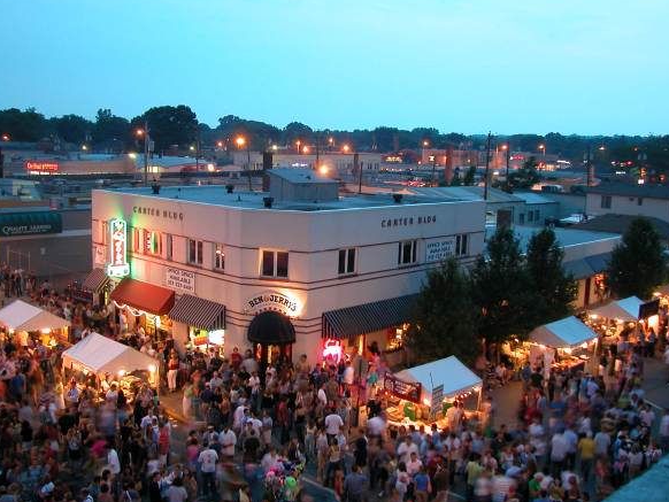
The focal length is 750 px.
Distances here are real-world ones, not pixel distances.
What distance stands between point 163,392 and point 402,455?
32.9 ft

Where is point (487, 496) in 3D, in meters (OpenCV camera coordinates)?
(3.01, 4.84, 15.03)

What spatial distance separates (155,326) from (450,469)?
15.1 metres

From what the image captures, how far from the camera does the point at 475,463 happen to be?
15392 mm

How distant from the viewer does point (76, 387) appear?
63.3ft

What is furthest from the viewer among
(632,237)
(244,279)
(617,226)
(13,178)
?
(13,178)

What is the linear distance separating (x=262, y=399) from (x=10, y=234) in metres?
22.1

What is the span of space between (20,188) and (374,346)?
107 feet

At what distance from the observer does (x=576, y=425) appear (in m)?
18.0

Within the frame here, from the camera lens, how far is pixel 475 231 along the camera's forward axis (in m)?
31.0

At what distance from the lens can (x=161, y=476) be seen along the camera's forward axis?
14.3 metres

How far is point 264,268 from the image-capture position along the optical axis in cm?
2515

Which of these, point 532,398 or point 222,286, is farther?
point 222,286

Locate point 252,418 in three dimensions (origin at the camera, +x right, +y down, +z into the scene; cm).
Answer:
(-192, 392, 1744)

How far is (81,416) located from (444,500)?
8.95 meters

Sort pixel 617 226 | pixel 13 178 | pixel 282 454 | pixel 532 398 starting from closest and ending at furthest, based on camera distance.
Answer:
pixel 282 454 < pixel 532 398 < pixel 617 226 < pixel 13 178

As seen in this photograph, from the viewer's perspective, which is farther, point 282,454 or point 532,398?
point 532,398

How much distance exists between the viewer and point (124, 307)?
96.5 ft

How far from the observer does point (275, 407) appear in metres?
20.5

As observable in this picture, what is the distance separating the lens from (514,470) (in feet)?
48.8

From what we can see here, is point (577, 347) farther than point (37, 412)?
Yes

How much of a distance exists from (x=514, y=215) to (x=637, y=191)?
35.6 feet

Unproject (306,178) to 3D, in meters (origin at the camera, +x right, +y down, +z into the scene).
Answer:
(-1.16, -2.96, 30.49)
